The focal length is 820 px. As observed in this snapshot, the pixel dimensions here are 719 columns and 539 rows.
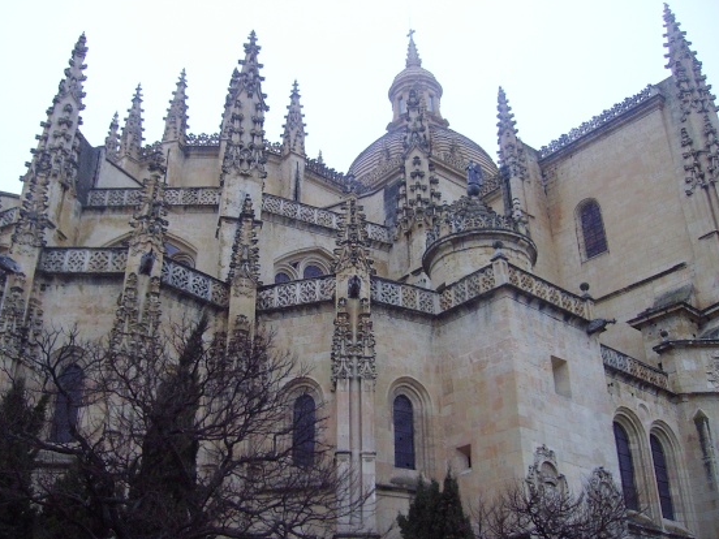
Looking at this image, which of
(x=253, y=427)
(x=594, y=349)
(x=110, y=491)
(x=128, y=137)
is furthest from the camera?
(x=128, y=137)

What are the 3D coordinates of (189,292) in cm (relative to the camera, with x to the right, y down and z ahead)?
(-443, 59, 2128)

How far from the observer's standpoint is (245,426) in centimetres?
1364

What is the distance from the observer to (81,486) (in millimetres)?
13876

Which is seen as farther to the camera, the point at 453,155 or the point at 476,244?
the point at 453,155

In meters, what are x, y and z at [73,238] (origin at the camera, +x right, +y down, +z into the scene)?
(-9.27, -0.99, 26.40)

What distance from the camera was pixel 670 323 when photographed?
2704cm

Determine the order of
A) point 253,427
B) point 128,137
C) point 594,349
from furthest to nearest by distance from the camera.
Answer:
point 128,137 → point 594,349 → point 253,427

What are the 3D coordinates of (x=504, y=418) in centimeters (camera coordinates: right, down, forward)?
(340, 349, 1922)

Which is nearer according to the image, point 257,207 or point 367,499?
point 367,499

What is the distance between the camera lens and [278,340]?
2131cm

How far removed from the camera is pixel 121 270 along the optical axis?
21092mm

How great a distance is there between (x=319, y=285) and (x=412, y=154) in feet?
34.3

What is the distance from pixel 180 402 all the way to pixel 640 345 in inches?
772

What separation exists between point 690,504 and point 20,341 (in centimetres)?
1876

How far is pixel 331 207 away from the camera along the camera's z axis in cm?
3111

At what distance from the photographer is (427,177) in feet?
98.2

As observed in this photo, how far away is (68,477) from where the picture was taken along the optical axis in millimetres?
13902

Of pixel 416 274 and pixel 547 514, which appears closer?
pixel 547 514

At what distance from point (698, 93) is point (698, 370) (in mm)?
11154

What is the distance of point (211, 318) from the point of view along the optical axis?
21.6 m

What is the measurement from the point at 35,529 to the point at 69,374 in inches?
282

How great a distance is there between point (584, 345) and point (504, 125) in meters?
16.3
